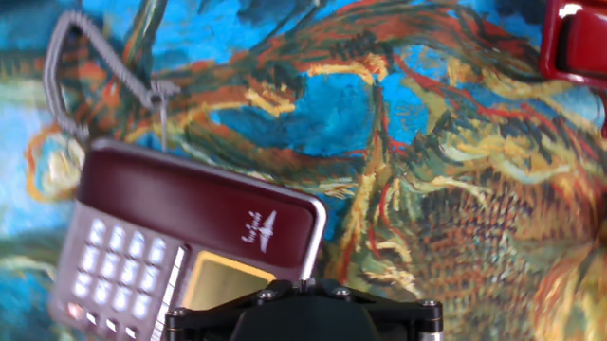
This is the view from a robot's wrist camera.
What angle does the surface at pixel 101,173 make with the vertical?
83 degrees.
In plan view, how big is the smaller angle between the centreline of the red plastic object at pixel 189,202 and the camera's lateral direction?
17 degrees.
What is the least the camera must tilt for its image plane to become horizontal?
3 degrees.
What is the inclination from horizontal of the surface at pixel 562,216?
0 degrees.
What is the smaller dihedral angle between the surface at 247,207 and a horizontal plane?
12 degrees.
